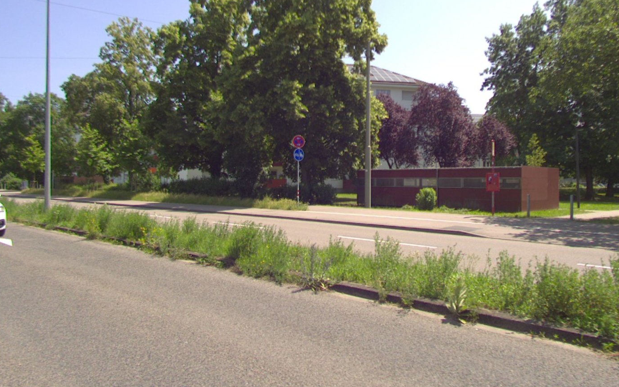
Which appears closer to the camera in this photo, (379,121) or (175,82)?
(379,121)

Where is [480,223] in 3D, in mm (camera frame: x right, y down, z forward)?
(6165, 1044, 15796)

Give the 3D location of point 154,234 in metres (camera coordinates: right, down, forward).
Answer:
(-3.23, 0.84, 9.67)

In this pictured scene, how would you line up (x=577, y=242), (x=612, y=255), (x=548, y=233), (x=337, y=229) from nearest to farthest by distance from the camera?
(x=612, y=255) < (x=577, y=242) < (x=548, y=233) < (x=337, y=229)

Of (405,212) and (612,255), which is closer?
(612,255)

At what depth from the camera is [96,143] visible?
48.9 m

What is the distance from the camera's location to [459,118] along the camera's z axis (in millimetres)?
34135

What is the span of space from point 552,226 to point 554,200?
10.5 metres

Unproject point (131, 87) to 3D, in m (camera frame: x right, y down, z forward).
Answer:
(-16.92, -9.87, 43.55)

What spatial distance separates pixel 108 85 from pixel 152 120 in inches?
285

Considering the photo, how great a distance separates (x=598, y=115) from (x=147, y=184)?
4634 centimetres

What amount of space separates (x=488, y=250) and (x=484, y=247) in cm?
34

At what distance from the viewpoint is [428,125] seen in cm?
3638

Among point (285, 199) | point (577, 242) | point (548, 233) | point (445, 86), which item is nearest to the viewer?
point (577, 242)

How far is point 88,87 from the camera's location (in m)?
42.2

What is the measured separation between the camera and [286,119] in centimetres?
2520

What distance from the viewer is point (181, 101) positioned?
3804 centimetres

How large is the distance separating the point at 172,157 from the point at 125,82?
547 inches

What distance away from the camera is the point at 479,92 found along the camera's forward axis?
51477 mm

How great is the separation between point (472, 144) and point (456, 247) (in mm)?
33820

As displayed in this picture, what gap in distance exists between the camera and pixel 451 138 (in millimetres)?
34894

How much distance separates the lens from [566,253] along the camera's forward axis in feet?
31.9

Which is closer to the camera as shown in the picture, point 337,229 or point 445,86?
point 337,229
